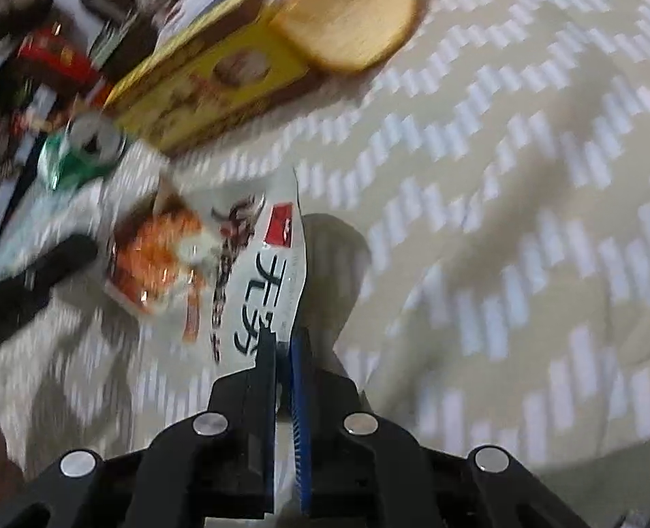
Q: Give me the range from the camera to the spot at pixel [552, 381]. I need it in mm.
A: roughly 86 mm
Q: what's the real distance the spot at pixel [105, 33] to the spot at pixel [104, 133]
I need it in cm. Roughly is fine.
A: roughly 196 cm
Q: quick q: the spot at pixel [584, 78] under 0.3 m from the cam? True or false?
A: true
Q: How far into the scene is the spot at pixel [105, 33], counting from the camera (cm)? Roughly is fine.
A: roughly 169 cm
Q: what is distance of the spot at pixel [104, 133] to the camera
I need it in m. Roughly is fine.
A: roughly 0.31 m
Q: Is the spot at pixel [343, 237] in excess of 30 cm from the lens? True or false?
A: false
